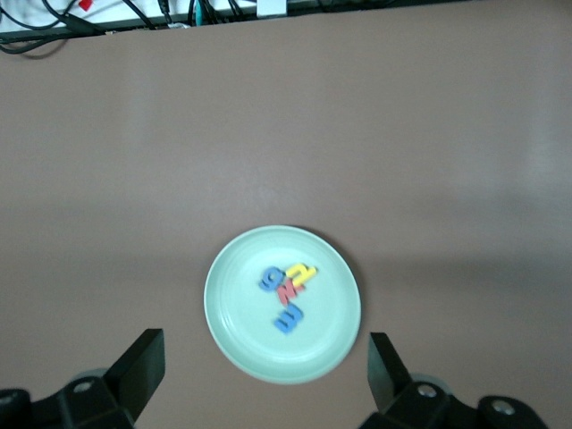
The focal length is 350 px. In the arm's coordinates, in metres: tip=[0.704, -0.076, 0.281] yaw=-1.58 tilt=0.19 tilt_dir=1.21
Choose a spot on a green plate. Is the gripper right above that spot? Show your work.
Green plate: at (290, 340)
Spot straight below the gripper: (321, 262)
Error right in the picture ≈ -0.041 m
Error up in the picture ≈ -0.104 m
Picture right, in the arm's axes = (cos(yaw), sin(yaw)) = (cos(-1.58), sin(-1.58)) = (-0.009, -1.000)
Picture up, in the arm's axes = (-sin(yaw), cos(yaw)) = (1.000, -0.009)
Move = error right × picture right + error up × picture up = -0.041 × (-0.009, -1.000) + (-0.104) × (1.000, -0.009) = (-0.104, 0.042) m
New position = tip + move = (0.704, -0.076) + (-0.104, 0.042) = (0.600, -0.034) m
Length of the move = √((-0.104)² + 0.042²) = 0.112 m
Lined up (within 0.02 m)? 0.112 ≥ 0.02, so no
